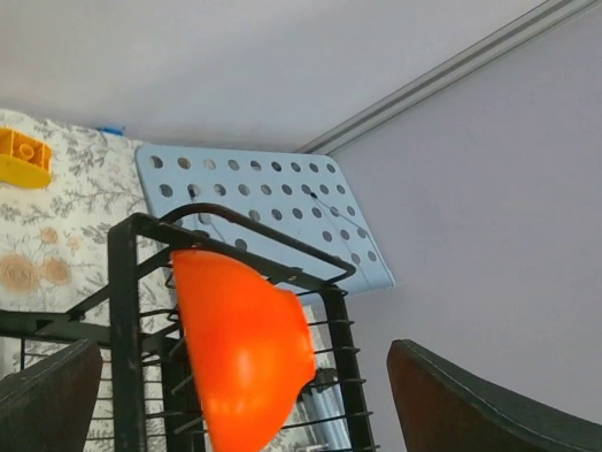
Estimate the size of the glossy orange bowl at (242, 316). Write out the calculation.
Real span ≈ 8.6 cm
Edge pixels: (229, 257), (270, 438)
Span in the image = sqrt((270 - 229)^2 + (438 - 257)^2) = 186 px
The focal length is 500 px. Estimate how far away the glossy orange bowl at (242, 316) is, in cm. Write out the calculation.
Depth = focal length * real span / span in the image = 500 * 8.6 / 186 = 23.1 cm
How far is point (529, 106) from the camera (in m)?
0.70
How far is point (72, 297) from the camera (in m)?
0.49
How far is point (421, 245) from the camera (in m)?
0.81
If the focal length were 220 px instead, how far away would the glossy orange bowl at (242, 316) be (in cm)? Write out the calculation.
Depth = focal length * real span / span in the image = 220 * 8.6 / 186 = 10.2 cm
